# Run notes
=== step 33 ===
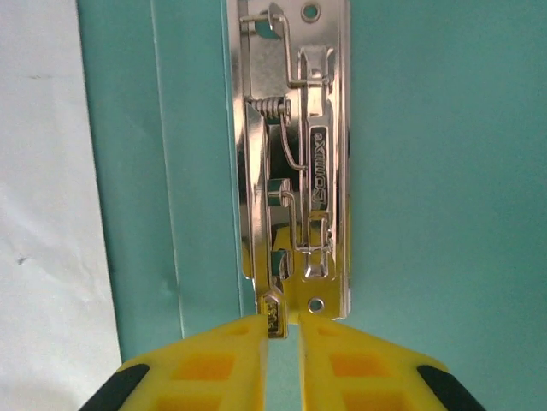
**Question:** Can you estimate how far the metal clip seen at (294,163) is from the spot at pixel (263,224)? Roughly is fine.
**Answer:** 20 mm

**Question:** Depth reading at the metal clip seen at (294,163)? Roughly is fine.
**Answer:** 98 mm

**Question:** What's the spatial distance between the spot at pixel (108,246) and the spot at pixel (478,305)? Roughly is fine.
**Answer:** 124 mm

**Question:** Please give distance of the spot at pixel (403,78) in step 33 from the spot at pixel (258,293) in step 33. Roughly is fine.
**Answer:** 78 mm

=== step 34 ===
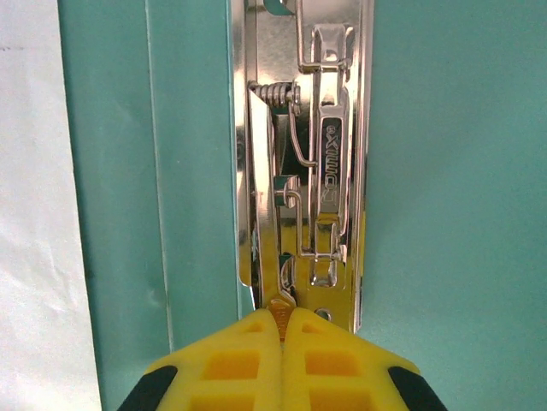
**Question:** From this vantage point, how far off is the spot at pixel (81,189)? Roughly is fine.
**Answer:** 89 mm

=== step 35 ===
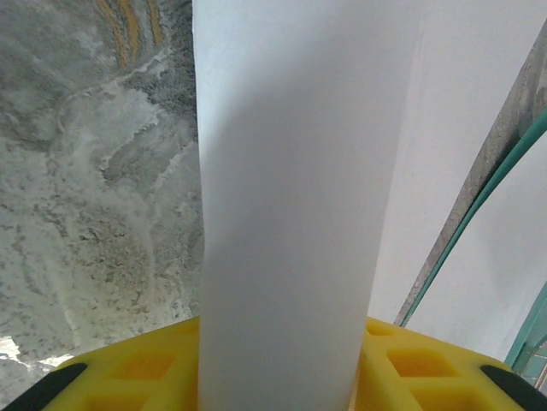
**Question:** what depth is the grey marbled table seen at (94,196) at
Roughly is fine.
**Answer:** 81 mm

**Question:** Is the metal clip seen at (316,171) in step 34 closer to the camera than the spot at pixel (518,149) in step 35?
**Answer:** yes

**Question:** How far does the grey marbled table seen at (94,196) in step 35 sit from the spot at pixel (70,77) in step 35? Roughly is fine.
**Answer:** 27 mm

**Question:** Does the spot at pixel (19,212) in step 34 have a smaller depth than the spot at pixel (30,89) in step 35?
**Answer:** no

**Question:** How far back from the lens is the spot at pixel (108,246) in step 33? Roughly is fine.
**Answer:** 105 mm

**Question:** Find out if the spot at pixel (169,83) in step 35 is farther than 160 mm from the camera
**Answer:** no

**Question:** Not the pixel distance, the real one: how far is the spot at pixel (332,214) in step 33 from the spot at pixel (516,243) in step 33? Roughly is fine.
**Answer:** 64 mm

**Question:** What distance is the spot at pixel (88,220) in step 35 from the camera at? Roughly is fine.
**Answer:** 82 mm

